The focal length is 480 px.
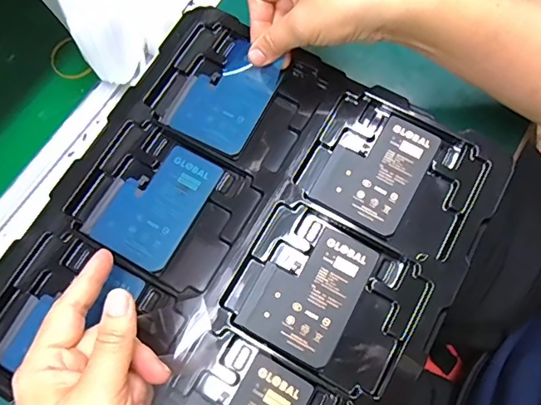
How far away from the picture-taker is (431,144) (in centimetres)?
35.8

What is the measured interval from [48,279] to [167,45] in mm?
197

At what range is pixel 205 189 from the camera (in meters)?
0.351

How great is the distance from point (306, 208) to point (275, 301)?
0.224ft

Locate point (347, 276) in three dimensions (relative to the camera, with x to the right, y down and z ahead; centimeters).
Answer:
(5.3, 5.1, 33.0)

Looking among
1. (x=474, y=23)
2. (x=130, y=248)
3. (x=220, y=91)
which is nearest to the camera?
(x=474, y=23)

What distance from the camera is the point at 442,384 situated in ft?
1.711

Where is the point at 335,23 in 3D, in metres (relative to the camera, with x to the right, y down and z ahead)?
(0.043, -0.118, 0.318)

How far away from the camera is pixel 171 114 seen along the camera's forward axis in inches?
14.52

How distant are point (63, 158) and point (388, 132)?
10.79 inches

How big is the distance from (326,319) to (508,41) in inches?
8.54

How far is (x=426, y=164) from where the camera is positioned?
354 mm

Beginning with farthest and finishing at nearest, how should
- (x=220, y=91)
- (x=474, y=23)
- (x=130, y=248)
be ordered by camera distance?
(x=220, y=91)
(x=130, y=248)
(x=474, y=23)

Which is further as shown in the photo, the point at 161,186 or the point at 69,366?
the point at 161,186

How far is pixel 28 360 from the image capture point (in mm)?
255

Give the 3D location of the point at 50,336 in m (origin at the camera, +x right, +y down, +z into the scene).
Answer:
(-0.121, 0.073, 0.264)

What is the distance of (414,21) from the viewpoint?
0.312 meters

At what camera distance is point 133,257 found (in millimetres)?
336

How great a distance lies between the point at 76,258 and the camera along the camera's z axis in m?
0.339

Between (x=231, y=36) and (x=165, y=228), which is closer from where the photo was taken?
(x=165, y=228)

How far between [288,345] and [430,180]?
0.516ft

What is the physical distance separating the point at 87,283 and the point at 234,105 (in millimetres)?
170
